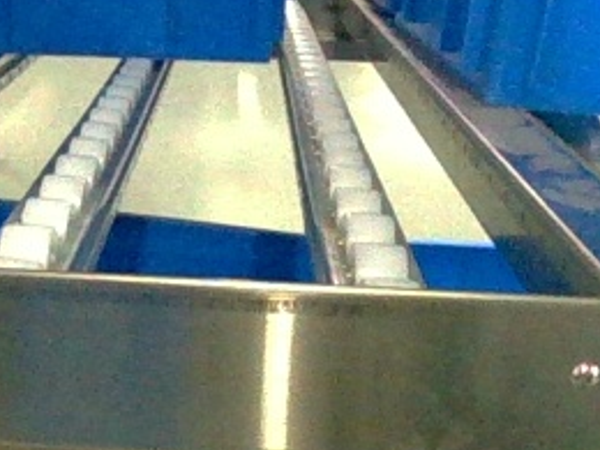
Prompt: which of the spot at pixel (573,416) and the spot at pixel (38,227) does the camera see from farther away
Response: The spot at pixel (38,227).

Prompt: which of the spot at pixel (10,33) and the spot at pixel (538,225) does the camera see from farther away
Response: The spot at pixel (10,33).

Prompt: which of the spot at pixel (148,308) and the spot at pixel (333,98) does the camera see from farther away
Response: The spot at pixel (333,98).

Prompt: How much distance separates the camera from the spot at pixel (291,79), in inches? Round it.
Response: About 31in.

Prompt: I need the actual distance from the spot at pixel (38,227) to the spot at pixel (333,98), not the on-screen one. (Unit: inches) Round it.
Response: About 14in.

